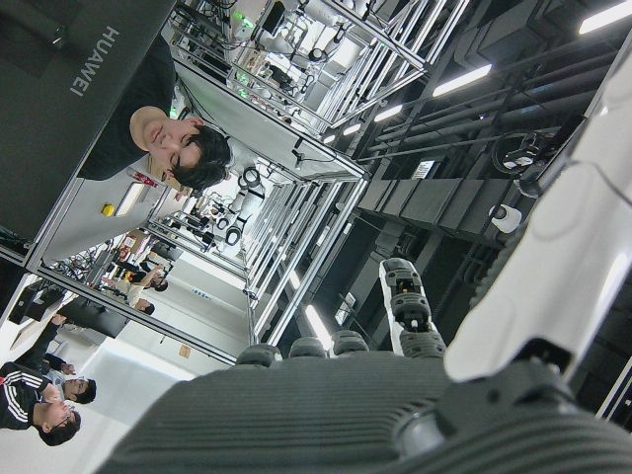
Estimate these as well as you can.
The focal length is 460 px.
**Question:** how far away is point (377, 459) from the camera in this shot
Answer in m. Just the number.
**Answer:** 0.100

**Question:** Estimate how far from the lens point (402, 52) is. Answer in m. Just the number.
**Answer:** 2.278

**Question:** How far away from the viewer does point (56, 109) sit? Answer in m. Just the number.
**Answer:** 0.639

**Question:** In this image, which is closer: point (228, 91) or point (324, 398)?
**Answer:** point (324, 398)

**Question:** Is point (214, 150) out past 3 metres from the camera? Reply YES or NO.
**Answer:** NO

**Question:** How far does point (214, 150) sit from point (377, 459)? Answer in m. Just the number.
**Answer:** 1.395

